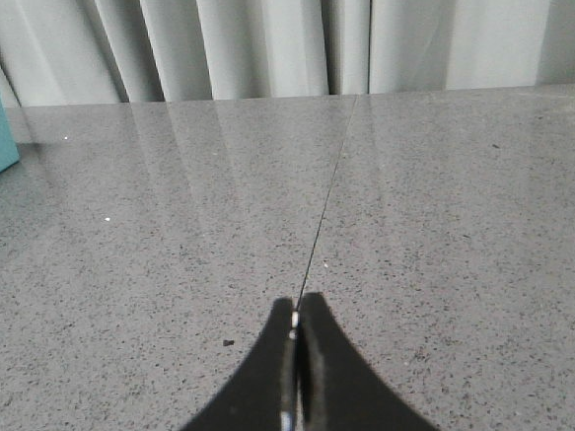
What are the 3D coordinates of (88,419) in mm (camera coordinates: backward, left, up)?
(-294, 117, -120)

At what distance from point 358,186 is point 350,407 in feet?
1.39

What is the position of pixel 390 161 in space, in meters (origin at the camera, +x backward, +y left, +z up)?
(-0.523, -0.111, 0.059)

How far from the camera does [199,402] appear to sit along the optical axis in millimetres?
293

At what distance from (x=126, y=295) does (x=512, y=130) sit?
0.44 meters

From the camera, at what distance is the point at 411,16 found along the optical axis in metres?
0.64

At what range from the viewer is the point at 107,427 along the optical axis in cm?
28.8

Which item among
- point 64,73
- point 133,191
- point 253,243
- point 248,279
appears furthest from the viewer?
point 64,73

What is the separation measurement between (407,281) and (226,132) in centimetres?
37.0

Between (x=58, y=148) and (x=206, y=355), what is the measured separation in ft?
1.53

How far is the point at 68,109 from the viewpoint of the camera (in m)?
0.81

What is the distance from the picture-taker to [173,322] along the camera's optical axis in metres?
0.35

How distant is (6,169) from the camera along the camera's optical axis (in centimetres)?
62.4

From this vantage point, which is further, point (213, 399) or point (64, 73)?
point (64, 73)

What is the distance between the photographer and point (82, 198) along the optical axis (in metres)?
0.53

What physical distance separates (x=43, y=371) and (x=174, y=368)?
8.9cm

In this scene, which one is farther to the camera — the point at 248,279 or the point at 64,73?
the point at 64,73

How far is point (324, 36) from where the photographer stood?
0.70 meters

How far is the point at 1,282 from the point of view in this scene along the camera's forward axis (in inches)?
16.56

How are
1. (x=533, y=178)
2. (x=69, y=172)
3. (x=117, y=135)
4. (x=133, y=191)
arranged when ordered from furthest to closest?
(x=117, y=135)
(x=69, y=172)
(x=133, y=191)
(x=533, y=178)

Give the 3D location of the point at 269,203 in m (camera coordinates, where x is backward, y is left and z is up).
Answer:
(-0.477, 0.017, 0.012)

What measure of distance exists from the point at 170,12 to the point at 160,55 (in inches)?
2.66

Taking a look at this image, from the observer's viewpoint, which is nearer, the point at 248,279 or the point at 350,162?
the point at 248,279
